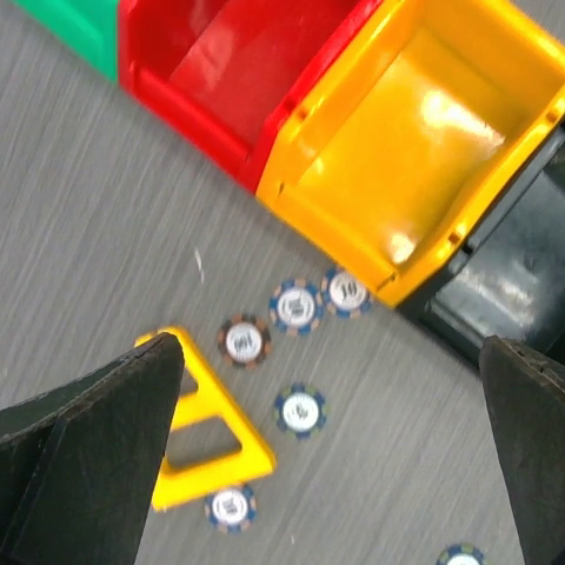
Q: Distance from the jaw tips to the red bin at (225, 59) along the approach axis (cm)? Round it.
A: 28
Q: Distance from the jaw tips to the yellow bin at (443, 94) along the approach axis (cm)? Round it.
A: 26
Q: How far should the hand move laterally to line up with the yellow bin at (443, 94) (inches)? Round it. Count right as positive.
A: 3
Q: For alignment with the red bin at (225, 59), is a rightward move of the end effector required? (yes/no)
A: no
